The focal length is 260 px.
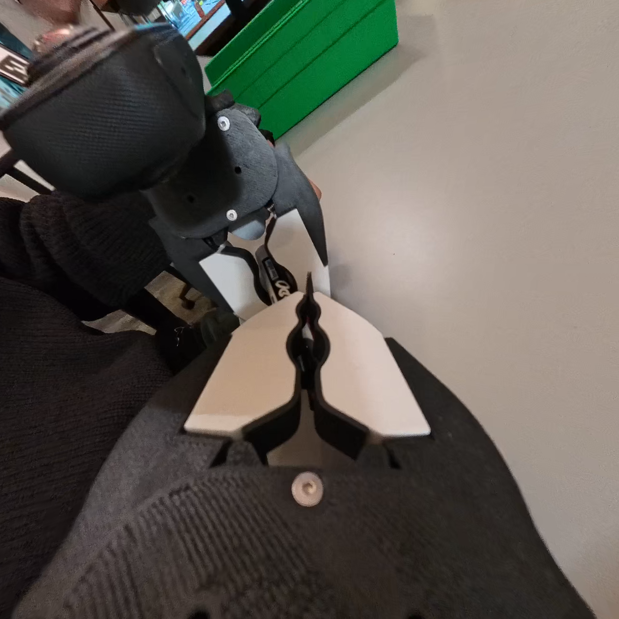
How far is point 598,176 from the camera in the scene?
15.7cm

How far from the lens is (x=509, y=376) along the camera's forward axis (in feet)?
0.44

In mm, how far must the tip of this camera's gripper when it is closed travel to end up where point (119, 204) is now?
221

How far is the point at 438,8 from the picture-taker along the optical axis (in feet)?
1.16

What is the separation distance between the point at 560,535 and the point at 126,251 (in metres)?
0.37

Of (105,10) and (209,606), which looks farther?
(105,10)

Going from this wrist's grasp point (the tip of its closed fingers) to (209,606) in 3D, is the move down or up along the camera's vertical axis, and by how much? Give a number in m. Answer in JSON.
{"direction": "down", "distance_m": 0.050}

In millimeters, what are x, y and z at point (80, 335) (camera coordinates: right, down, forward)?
(-223, 25, 253)

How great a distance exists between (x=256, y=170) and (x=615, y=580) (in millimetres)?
223

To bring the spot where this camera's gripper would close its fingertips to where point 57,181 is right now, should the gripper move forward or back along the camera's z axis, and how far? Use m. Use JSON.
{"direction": "back", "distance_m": 0.083}

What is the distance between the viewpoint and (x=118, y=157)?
0.06 m

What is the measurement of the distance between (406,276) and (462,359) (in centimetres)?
7.0

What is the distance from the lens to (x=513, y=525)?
1.95 inches

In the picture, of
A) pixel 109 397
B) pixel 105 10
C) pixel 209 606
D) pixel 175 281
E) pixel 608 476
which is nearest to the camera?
pixel 209 606

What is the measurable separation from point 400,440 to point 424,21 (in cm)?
54.0

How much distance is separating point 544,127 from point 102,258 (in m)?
0.41

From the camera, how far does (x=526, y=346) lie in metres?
0.14

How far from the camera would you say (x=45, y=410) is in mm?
199

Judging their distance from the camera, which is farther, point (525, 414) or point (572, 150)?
point (572, 150)

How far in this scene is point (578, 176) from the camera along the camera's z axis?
163 millimetres

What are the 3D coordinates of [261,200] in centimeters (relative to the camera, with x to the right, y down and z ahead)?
(-2.7, -6.1, 14.4)

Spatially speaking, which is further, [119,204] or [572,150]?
[119,204]

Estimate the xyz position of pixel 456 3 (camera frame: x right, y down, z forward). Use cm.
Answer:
(19.1, -39.9, 33.8)

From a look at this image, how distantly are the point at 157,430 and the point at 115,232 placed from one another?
0.27m

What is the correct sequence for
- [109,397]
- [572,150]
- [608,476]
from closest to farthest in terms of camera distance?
[608,476], [572,150], [109,397]

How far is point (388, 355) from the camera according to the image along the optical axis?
89mm

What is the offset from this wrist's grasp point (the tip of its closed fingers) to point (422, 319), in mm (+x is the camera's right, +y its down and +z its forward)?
(75, 14, 24)
